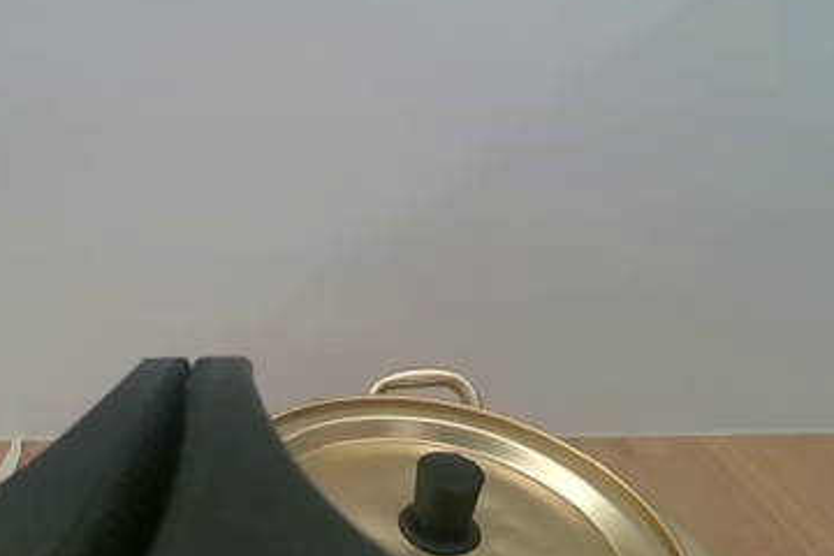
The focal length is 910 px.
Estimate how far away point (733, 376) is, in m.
0.51
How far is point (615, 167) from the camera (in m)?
0.47
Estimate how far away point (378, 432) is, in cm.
36.6
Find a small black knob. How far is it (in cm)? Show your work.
Position in the image: (439, 522)
Edges: (437, 554), (446, 453)
Span in pixels = sqrt((446 - 437)**2 + (554 - 453)**2) = 101 px
Physical span ~ 3.2 cm
Distance = focal length * physical span / span in pixels = 910 * 3.2 / 101 = 28.8 cm
